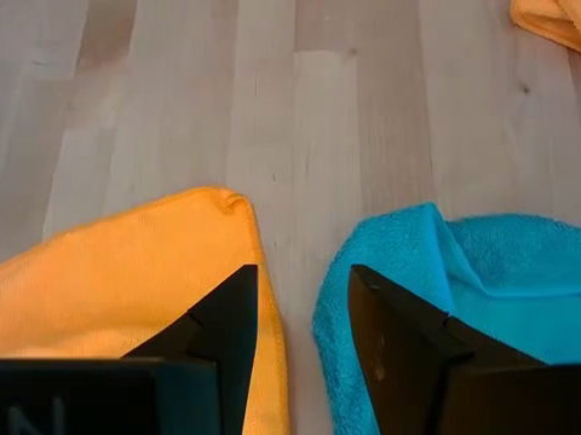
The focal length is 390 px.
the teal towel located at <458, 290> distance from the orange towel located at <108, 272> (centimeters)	22.6
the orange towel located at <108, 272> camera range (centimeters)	26.4
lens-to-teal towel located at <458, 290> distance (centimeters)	23.3
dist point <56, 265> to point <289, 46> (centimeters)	23.9
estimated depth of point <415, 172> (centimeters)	26.5
